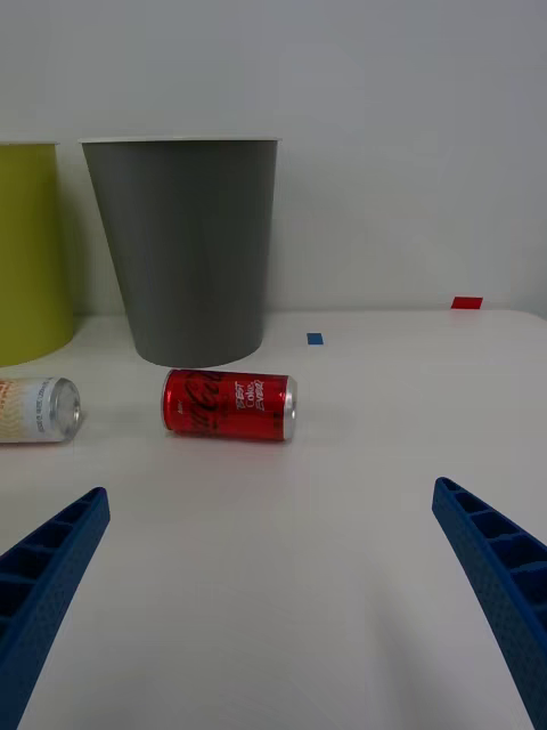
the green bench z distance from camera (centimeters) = can't see any green bench
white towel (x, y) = no white towel visible
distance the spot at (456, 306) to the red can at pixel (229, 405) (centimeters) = 47
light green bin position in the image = (30, 251)
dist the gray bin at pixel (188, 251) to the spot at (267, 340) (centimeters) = 17
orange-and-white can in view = YES
